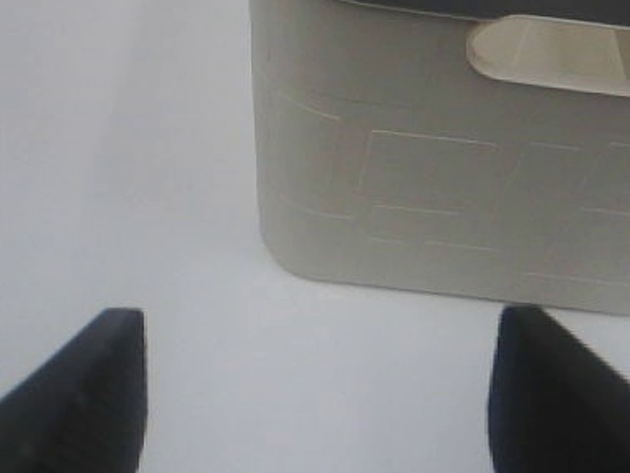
[request] how far the point at (114, 278) from the beige basket seen at (452, 199)
[reply] I get 172 mm.
[request] how far the point at (619, 78) from the point at (518, 100)
[reply] I get 277 mm.
[request] how far the point at (435, 367) from the point at (341, 409)
[reply] I get 50 mm.
[request] how far the point at (164, 427) from the point at (569, 101)
[reply] I get 218 mm.
[request] Figure out whether the point at (619, 78) or the point at (341, 409) is nearer the camera.
[reply] That would be the point at (341, 409).
[request] What's the range from the camera to the beige basket seen at (452, 199)?
[reply] It's 337 mm away.
[request] Looking at this photo, what's the depth of the point at (114, 278)?
[reply] 406 mm or so.
